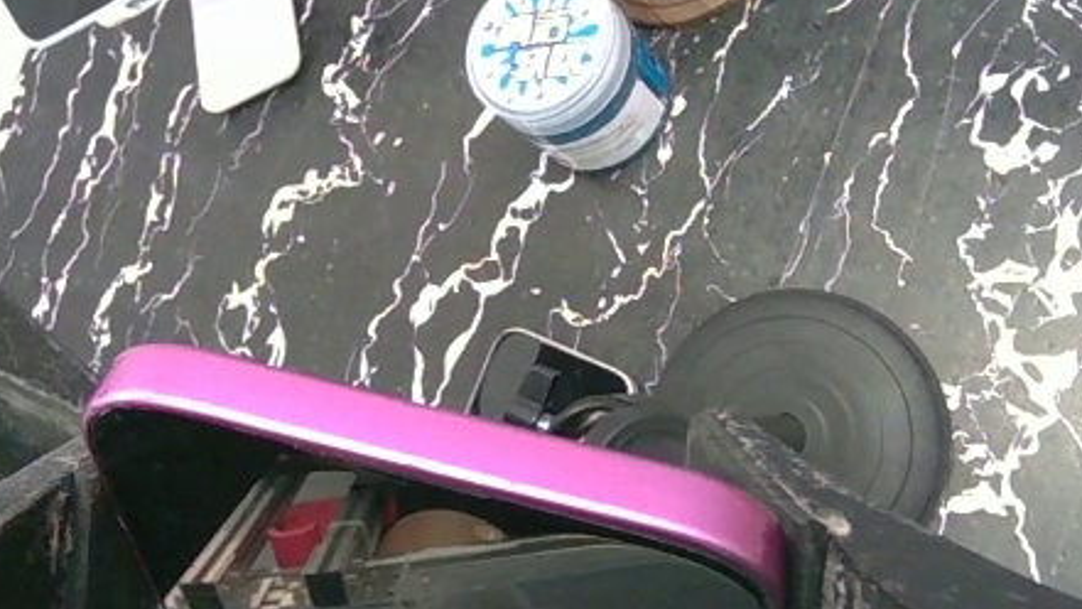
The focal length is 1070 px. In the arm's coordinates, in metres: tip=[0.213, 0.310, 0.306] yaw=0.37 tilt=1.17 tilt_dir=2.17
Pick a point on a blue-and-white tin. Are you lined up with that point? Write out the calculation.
Blue-and-white tin: at (567, 67)
Where the gripper would land if lowered straight down: (436, 431)
Offset right in the image ≈ -0.073 m (measured parallel to the ground, though from here the point appears right of the landing spot)
Offset up in the image ≈ 0.167 m
Image right, in the arm's axes = (cos(yaw), sin(yaw)) = (cos(0.37), sin(0.37)) = (0.932, 0.362)
Image up, in the arm's axes = (-sin(yaw), cos(yaw)) = (-0.362, 0.932)
Move = offset right × image right + offset up × image up = -0.073 × (0.932, 0.362) + 0.167 × (-0.362, 0.932) = (-0.128, 0.129) m
Target = tip + move = (0.213, 0.310) + (-0.128, 0.129) = (0.085, 0.439) m
Length of the move = √((-0.128)² + 0.129²) = 0.182 m
Lined up (within 0.02 m)? 0.182 ≥ 0.02, so no
